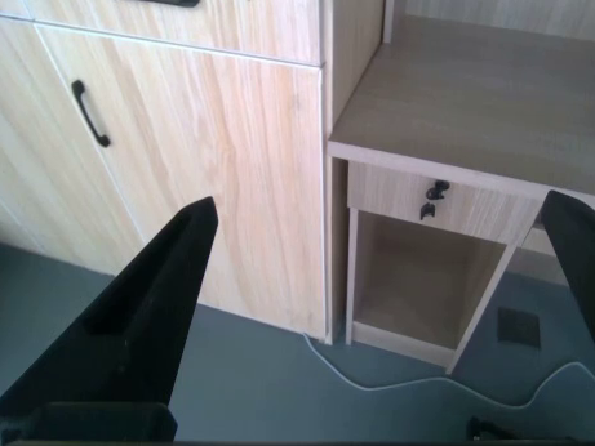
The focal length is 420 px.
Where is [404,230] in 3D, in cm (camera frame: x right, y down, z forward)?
(31.0, 2.4, 118.9)

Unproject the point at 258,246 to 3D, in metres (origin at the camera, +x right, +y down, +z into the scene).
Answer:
(-0.076, 0.051, 0.856)

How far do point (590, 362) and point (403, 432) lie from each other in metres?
0.53

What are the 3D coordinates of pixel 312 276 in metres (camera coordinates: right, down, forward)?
(0.034, 0.113, 0.870)

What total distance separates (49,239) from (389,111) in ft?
3.17

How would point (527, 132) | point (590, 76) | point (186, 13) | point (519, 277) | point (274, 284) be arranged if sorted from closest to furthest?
point (186, 13)
point (527, 132)
point (590, 76)
point (274, 284)
point (519, 277)

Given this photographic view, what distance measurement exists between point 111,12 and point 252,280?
0.58 m

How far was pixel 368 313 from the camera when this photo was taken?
104.7 cm

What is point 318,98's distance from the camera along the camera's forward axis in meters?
0.56

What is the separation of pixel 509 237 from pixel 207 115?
0.50 meters

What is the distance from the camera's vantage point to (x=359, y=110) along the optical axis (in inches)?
25.85

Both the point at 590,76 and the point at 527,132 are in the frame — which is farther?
the point at 590,76

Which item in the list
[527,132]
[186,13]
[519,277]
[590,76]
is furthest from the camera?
[519,277]

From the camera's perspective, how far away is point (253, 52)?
0.55 m

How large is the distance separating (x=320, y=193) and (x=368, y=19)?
0.29m

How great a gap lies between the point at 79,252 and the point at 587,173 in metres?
1.16

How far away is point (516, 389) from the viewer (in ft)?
3.25

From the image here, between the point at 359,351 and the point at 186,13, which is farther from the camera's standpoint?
the point at 359,351

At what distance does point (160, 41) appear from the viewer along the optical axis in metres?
0.59

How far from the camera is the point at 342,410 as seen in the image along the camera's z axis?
3.298 ft

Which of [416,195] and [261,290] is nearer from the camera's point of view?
[416,195]

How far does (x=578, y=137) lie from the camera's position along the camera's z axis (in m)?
0.59

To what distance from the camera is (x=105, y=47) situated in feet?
2.05
